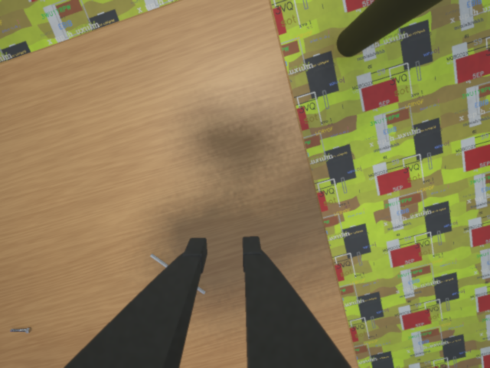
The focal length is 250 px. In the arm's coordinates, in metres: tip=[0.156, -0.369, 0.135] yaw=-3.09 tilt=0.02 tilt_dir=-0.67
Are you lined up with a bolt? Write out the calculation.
Bolt: pixel (26, 330)
Going straight down, the gripper lands at: (233, 195)
Offset right in the image ≈ -0.219 m
Offset up in the image ≈ -0.140 m
Image right, in the arm's axes = (cos(yaw), sin(yaw)) = (cos(-3.09), sin(-3.09)) = (-0.999, -0.052)
Image up, in the arm's axes = (-sin(yaw), cos(yaw)) = (0.052, -0.999)
Move = offset right * image right + offset up * image up = -0.219 * (-0.999, -0.052) + (-0.140) * (0.052, -0.999) = (0.212, 0.151) m
Target = tip + move = (0.156, -0.369) + (0.212, 0.151) = (0.368, -0.218) m
Length of the move = sqrt(0.212^2 + 0.151^2) = 0.260 m
Lined up (within 0.02 m)? 0.260 >= 0.02, so no
